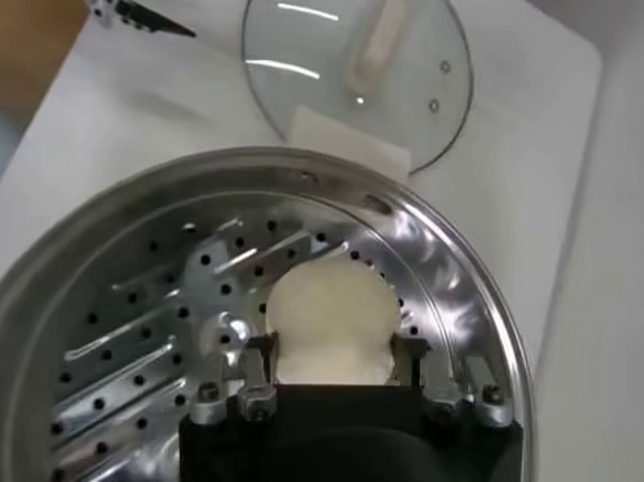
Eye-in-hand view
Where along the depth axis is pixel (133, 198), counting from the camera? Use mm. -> roughly 210 mm
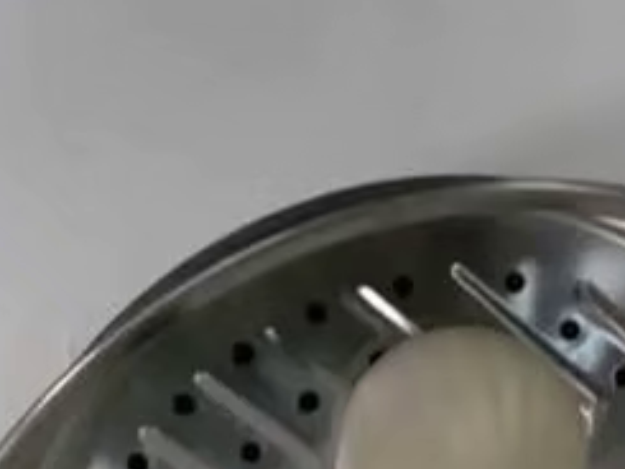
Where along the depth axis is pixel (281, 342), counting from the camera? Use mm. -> roughly 254 mm
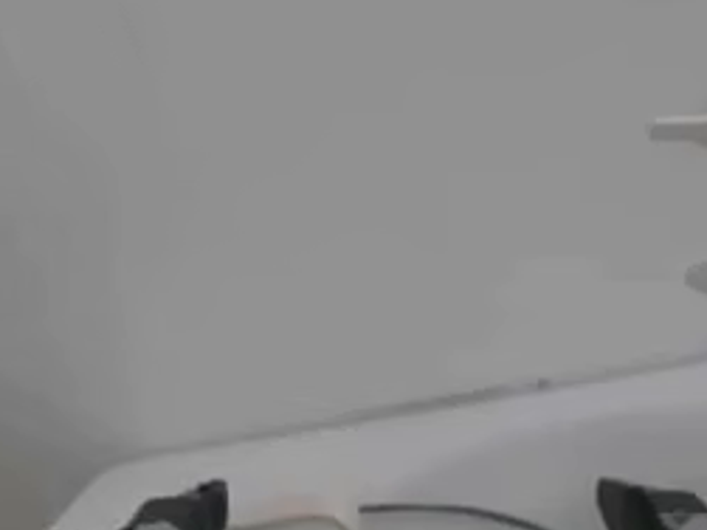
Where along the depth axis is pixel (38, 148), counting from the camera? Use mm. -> roughly 717 mm
